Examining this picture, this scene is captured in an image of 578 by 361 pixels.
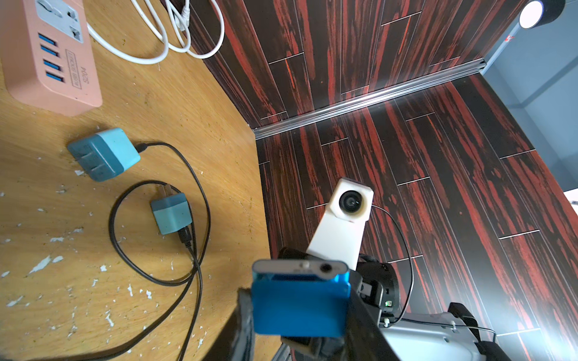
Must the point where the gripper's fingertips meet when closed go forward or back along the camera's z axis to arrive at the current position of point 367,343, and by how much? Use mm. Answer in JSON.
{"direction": "back", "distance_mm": 27}

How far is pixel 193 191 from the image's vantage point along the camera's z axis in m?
0.365

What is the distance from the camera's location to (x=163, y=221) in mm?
267

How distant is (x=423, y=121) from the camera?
77.2 centimetres

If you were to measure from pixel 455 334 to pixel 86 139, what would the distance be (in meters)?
0.486

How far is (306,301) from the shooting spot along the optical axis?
8.3 cm

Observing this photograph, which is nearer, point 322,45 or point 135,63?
point 135,63

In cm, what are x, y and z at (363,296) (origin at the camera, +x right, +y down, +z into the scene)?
(7.3, 11.5, 22.0)

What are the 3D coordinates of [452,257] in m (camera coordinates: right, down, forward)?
(0.482, 0.214, 0.622)

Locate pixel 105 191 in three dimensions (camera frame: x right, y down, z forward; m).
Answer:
(-0.207, 0.009, 0.219)

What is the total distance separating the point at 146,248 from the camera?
0.251 metres

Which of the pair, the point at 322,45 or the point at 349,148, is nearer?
the point at 322,45

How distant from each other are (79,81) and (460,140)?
95.8 cm

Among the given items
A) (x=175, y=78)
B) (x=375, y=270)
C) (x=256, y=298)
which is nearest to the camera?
(x=256, y=298)

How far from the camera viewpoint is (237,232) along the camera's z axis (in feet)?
1.616

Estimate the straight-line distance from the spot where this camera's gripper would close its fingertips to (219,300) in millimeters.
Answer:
335

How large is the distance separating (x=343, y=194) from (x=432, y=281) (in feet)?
2.086

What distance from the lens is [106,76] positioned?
25.1 cm

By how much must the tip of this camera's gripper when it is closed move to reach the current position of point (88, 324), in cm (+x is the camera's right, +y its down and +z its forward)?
(-18.4, 6.7, 8.4)

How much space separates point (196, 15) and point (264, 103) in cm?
32.8

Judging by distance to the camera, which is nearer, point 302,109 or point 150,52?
point 150,52

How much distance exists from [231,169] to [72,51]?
1.189 ft

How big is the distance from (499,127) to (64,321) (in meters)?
1.104

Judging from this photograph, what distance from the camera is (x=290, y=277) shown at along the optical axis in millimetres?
87

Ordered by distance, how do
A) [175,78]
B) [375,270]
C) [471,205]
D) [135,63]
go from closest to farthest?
[375,270] → [135,63] → [175,78] → [471,205]

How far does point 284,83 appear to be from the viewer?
27.19 inches

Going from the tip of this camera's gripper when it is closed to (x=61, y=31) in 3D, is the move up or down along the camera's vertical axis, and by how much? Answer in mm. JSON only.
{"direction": "up", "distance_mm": 181}
